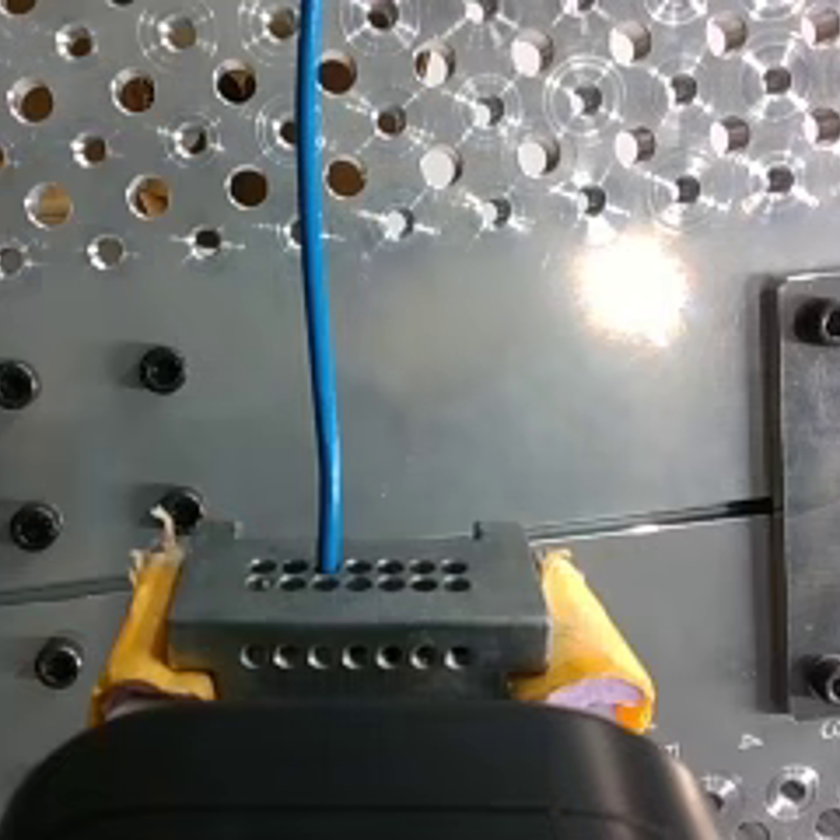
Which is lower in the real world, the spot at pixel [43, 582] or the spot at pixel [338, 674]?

the spot at pixel [43, 582]

